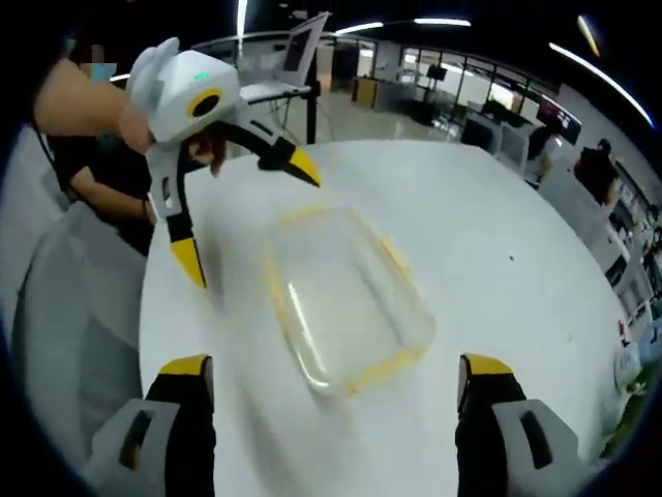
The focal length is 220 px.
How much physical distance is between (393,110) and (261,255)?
15.161ft

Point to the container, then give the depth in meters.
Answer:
[345, 301], 0.242 meters

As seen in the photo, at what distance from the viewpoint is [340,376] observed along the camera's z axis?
0.187m

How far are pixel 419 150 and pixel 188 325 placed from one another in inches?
27.60

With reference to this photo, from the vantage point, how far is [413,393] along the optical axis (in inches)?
6.90

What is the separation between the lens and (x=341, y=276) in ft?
0.864

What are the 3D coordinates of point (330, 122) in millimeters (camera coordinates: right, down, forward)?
(-63, -1960, 2846)

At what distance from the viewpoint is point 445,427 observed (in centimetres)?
14.7

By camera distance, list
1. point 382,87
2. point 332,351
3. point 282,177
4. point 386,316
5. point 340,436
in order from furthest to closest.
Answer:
point 382,87, point 282,177, point 386,316, point 332,351, point 340,436

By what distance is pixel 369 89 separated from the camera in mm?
3357

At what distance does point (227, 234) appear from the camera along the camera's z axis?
0.982ft

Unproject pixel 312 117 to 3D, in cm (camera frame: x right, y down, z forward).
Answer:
(-8.0, -50.4, 69.3)

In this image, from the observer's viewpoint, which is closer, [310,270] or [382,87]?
[310,270]

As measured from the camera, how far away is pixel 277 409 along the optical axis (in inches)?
6.31

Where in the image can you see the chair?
[72,301]

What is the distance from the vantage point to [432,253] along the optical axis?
301 mm

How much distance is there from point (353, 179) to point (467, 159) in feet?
1.634

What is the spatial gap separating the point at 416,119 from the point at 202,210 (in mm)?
4516

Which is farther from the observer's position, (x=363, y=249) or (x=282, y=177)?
(x=282, y=177)
